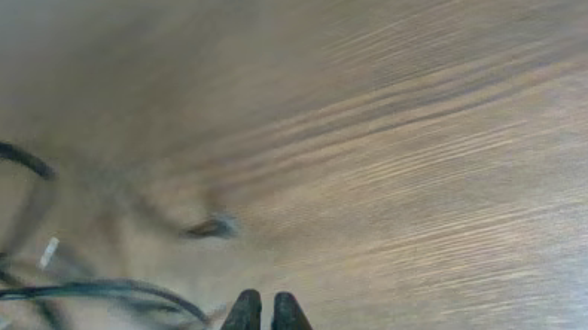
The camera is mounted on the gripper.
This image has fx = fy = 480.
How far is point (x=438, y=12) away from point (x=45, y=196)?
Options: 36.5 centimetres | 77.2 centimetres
36.5 centimetres
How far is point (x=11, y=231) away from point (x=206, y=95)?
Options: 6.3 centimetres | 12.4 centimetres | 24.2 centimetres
24.2 centimetres
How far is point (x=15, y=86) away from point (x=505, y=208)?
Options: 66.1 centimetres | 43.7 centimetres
43.7 centimetres
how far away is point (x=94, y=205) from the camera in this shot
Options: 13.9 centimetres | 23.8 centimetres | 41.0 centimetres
41.0 centimetres
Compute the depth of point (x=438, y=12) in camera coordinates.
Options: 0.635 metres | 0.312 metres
0.312 metres
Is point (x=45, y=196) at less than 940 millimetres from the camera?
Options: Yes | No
Yes
